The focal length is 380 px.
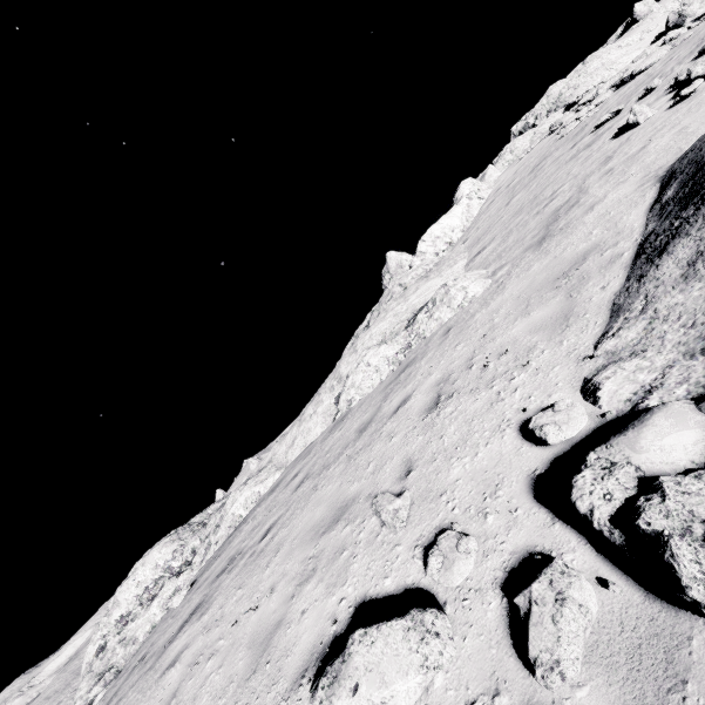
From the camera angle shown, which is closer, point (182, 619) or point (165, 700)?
point (165, 700)

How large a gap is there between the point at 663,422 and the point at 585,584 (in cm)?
126

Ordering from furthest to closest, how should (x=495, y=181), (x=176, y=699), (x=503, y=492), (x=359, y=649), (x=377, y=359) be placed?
(x=495, y=181) > (x=377, y=359) > (x=176, y=699) > (x=503, y=492) > (x=359, y=649)

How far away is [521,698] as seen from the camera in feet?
7.57

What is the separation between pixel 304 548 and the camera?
222 inches

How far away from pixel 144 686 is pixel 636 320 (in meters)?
9.32

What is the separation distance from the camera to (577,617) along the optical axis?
2269 mm

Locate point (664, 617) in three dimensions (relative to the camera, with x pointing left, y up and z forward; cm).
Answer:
(-183, -155, 216)

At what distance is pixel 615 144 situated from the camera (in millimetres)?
11051

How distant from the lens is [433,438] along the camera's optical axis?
5.27 meters

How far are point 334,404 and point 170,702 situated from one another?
7677mm

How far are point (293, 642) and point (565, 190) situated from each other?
482 inches

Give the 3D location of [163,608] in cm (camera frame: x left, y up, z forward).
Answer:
(559, -759, 1098)

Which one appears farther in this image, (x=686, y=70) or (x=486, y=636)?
(x=686, y=70)

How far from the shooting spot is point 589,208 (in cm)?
803

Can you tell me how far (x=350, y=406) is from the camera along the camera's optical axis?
34.6 ft

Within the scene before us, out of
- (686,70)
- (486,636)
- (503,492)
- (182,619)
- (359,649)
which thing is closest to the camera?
(486,636)

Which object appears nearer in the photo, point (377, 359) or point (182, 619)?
point (182, 619)

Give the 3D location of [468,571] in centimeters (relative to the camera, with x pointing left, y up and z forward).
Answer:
(-97, -184, 310)

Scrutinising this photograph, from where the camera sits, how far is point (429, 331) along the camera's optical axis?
31.3 feet

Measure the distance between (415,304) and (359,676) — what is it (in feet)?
35.4

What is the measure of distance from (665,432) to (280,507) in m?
7.43

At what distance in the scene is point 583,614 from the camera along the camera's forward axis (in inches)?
90.6
